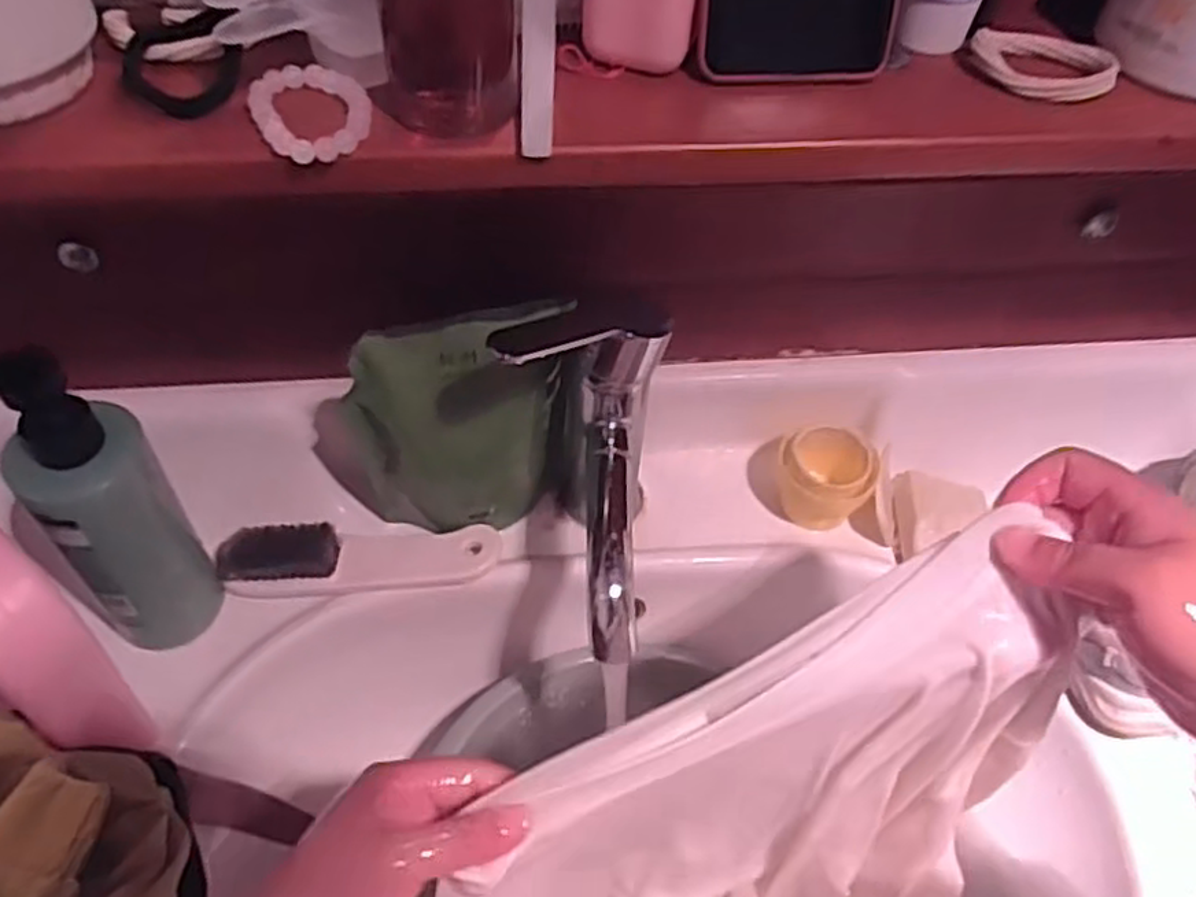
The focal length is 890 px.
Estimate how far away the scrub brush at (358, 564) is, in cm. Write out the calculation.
Opposite edges: (215, 564), (502, 549)
True size parallel to the image plane ≈ 17.6 cm
Size in the image = sqrt((502 - 215)^2 + (564 - 549)^2) = 287 px
Distance = focal length * true size / size in the image = 890 * 17.6 / 287 = 54.6 cm
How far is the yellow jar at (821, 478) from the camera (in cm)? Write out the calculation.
Opposite edges: (827, 426), (827, 530)
True size parallel to the image plane ≈ 6.6 cm
Size in the image = 530 - 426 = 104 px
Distance = focal length * true size / size in the image = 890 * 6.6 / 104 = 56.5 cm
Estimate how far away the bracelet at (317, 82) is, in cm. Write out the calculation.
Opposite edges: (247, 108), (372, 108)
True size parallel to the image plane ≈ 4.5 cm
Size in the image = 372 - 247 = 125 px
Distance = focal length * true size / size in the image = 890 * 4.5 / 125 = 32.0 cm
